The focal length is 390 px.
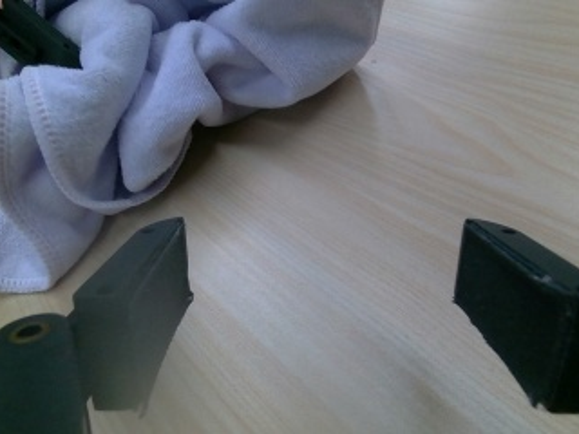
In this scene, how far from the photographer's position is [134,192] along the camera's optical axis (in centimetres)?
19.2

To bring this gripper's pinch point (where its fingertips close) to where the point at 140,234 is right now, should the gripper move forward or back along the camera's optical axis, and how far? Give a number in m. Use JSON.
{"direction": "back", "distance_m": 0.022}

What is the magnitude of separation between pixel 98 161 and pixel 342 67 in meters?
0.132

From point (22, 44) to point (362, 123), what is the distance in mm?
177

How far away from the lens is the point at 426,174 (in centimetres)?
18.7

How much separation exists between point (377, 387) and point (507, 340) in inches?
2.58

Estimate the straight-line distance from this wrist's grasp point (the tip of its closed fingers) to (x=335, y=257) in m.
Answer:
0.058

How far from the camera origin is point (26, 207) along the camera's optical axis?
0.552 ft

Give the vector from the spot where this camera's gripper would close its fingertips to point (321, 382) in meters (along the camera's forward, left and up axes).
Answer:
(0.026, -0.003, -0.052)

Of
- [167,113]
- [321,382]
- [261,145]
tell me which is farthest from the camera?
[261,145]

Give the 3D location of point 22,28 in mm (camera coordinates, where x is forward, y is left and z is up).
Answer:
(190, 130, 93)

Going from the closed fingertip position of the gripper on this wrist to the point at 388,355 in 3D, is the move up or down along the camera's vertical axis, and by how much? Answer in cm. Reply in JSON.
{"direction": "down", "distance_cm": 4.3}

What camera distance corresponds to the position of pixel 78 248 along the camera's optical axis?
18.6 centimetres

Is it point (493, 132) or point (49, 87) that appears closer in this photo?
point (49, 87)

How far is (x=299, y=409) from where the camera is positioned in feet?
0.440

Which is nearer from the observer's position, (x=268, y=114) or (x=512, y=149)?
(x=512, y=149)

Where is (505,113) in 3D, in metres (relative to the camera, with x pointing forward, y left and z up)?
(0.204, -0.112, 0.054)

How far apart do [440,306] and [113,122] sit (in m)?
0.160

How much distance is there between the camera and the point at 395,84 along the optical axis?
9.07 inches

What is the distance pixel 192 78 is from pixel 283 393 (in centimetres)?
14.3

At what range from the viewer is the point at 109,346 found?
6.7cm

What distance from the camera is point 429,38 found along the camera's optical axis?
0.252m

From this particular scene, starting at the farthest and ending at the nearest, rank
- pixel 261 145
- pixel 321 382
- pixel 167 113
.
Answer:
1. pixel 261 145
2. pixel 167 113
3. pixel 321 382

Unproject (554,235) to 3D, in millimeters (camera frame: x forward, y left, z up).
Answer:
(159, -107, -8)

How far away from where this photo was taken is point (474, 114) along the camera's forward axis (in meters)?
0.206

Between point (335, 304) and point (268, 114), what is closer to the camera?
point (335, 304)

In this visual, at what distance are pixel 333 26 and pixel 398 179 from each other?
8.7 cm
